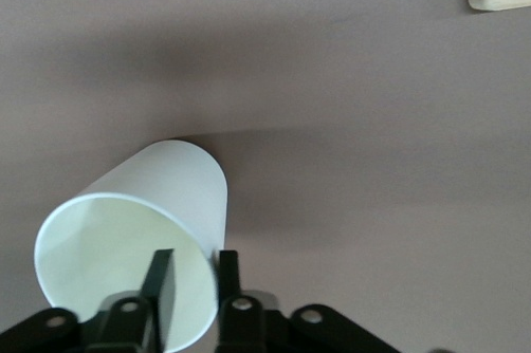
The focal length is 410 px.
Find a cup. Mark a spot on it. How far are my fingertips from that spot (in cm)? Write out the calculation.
Where the fingertips would meet: pixel (195, 272), depth ≈ 16.4 cm
Cup: pixel (162, 200), depth ≈ 14.7 cm
Forward = object depth − fingertip depth = 14.7 − 16.4 = -1.7 cm
Right of the fingertips ≈ -1.1 cm
Down from the fingertips ≈ -3.2 cm
Straight-line distance = √(forward² + right² + down²) = √((-1.7)² + (-1.1)² + (-3.2)²) = 3.8 cm
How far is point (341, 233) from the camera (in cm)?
23.4
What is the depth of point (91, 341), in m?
0.11
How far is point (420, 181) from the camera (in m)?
0.22
